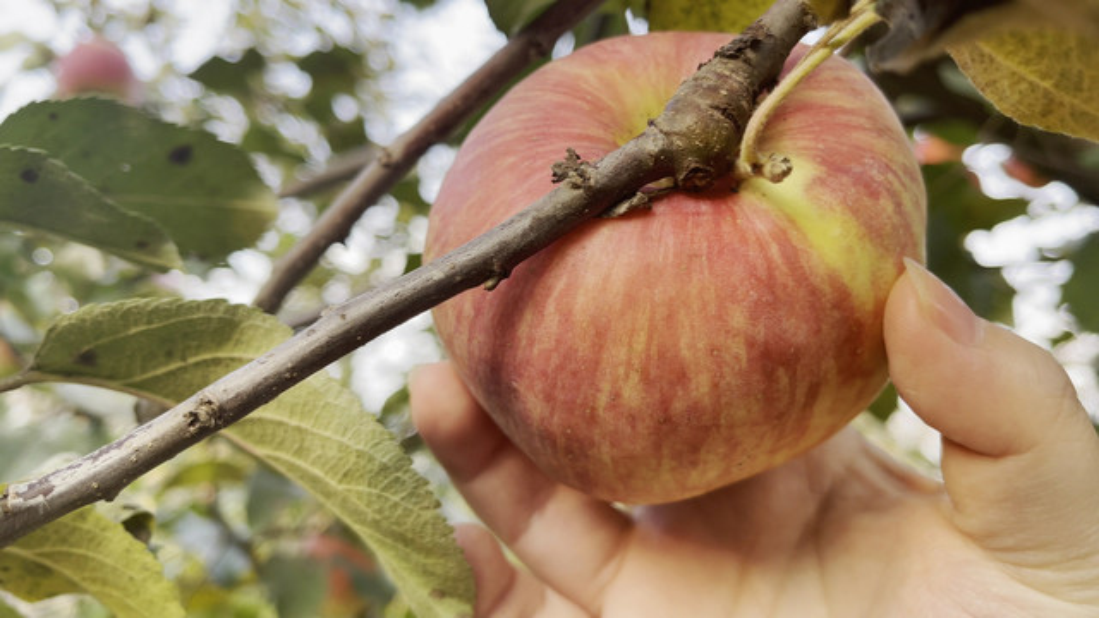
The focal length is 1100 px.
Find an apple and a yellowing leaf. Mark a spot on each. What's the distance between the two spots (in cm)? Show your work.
Apple: pixel (680, 280), depth ≈ 18.1 cm
Yellowing leaf: pixel (1038, 78), depth ≈ 18.0 cm
Difference across the image ≈ 6.7 cm
Depth difference = 18.1 - 18.0 = 0.1 cm
Straight-line distance = √(difference across the image² + depth difference²) = √(6.7² + 0.1²) = 6.7 cm
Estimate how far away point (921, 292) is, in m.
0.185
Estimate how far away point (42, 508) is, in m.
0.173
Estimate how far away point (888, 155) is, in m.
0.197
